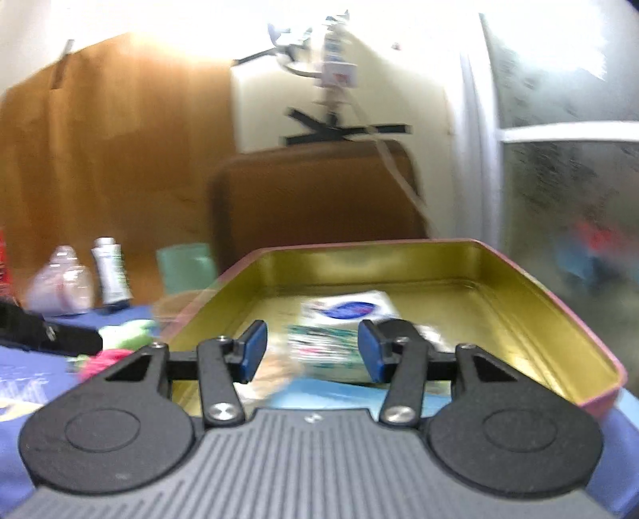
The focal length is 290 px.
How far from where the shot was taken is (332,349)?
0.221 m

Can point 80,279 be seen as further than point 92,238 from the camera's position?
No

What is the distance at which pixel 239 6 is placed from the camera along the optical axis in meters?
0.414

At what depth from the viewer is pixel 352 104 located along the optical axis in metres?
0.486

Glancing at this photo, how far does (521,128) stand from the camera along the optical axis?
378mm

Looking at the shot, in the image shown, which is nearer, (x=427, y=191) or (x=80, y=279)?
(x=80, y=279)

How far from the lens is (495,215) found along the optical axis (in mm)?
490

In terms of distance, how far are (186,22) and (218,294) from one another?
1.713 feet

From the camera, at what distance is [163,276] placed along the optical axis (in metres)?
0.421

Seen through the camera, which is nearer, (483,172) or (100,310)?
(100,310)

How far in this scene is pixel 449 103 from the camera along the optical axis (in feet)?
1.625

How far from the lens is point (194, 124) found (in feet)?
1.519

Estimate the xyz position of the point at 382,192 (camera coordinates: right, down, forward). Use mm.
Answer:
(127, -107, 496)

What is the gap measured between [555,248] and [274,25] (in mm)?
620

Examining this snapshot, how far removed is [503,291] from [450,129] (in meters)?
0.376

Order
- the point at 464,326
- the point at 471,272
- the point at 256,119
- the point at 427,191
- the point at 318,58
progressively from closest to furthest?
the point at 464,326
the point at 471,272
the point at 318,58
the point at 256,119
the point at 427,191

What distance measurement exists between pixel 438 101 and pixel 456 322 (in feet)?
1.450

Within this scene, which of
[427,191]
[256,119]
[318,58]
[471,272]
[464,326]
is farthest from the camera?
[427,191]

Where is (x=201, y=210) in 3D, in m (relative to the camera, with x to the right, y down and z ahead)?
(-0.189, -0.078, 0.503)

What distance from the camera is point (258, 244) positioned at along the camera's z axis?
19.39 inches

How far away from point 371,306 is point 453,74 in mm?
487

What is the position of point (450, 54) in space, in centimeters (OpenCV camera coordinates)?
(28.4, -40.1, 45.0)

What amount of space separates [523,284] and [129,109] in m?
0.655
